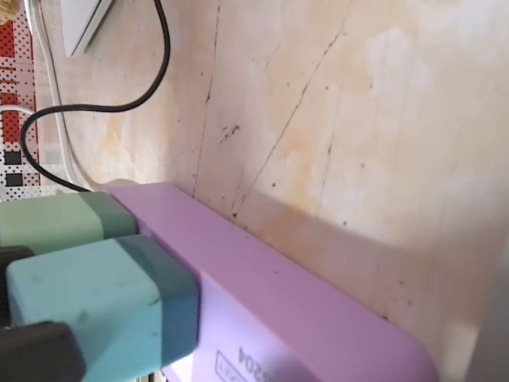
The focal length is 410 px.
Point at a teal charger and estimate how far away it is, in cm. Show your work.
Position in the image: (114, 287)
Edges: (83, 245), (132, 378)
Size in pixels = √((132 − 83)² + (378 − 245)²) = 142 px
Real size ≈ 4.0 cm
Depth = focal length × real size ÷ size in pixels = 410 × 4.0 ÷ 142 = 11.5 cm
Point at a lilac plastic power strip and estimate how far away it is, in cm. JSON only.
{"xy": [294, 344], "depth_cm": 9.2}
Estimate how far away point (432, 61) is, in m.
0.092
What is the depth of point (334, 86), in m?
0.116
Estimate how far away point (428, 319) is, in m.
0.098
